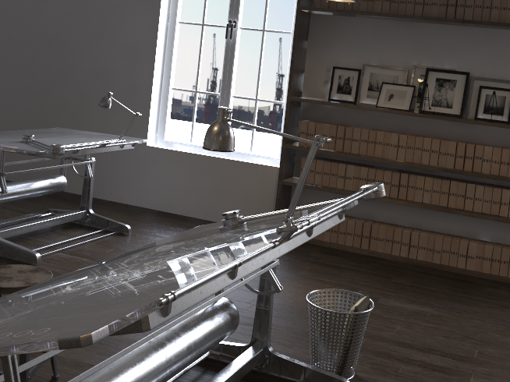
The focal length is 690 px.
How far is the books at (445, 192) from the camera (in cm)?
582.4
